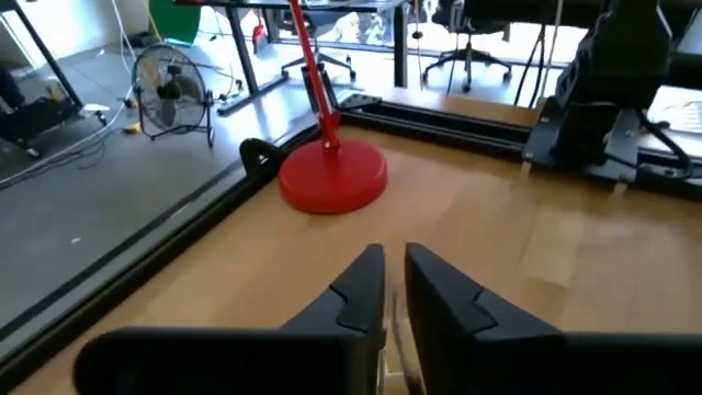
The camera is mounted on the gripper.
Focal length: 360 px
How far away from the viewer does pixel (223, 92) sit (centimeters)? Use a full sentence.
Looking through the camera, pixel (223, 92) is about 302.7 cm away.
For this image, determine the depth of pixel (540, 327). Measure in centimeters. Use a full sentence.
Measured from the camera, pixel (540, 327) is 5.9 cm away.
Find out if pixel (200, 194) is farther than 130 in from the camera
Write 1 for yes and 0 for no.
0
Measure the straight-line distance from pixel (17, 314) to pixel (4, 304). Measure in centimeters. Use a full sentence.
Between pixel (17, 314) and pixel (4, 304), the distance is 11.0 cm.
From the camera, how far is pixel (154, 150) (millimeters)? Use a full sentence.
The estimated depth of pixel (154, 150) from the camera is 2452 mm.
